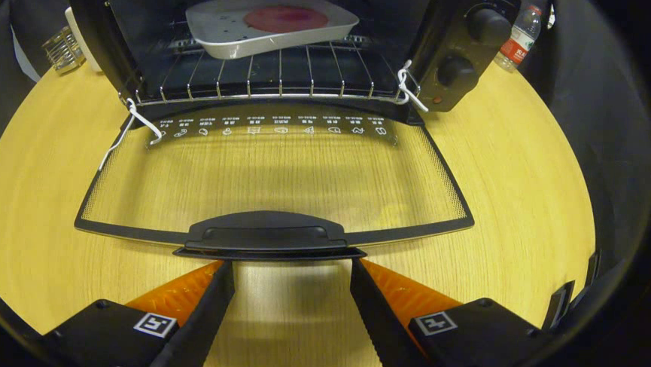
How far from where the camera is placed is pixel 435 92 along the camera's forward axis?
0.669ft

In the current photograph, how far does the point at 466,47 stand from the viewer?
0.476ft

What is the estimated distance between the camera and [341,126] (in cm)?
22.5

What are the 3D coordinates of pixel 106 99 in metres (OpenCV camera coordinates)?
(-0.293, -0.125, 0.204)

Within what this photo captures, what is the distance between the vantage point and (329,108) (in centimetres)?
23.2

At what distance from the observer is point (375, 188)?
0.645ft

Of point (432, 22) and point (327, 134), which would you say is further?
point (327, 134)

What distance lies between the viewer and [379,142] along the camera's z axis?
22.2cm

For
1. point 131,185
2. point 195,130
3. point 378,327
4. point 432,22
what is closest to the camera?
point 378,327

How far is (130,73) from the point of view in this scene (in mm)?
138

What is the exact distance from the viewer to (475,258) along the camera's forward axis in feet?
0.57

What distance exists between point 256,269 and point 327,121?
0.16 metres

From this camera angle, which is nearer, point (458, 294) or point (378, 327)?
point (378, 327)

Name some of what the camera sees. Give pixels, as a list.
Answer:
- wire rack (267, 80)
- door handle (267, 235)
- plastic water bottle (519, 43)
- toaster oven (290, 32)

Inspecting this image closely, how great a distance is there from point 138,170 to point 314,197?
16.2 centimetres

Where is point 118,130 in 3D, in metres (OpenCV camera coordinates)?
(-0.227, -0.062, 0.188)

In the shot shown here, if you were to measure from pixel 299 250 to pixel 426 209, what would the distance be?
0.385ft

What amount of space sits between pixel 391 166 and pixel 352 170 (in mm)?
38
